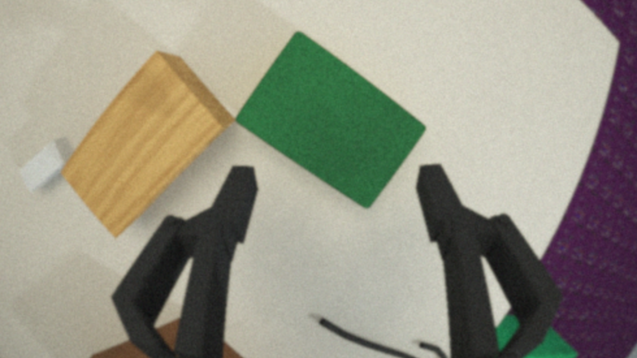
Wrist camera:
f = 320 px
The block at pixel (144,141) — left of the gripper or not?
yes

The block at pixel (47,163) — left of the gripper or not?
yes

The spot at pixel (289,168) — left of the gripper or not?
yes

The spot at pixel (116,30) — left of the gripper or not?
yes

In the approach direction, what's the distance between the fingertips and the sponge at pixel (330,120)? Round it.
4 centimeters

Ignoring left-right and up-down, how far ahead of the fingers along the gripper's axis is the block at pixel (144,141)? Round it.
2 centimeters

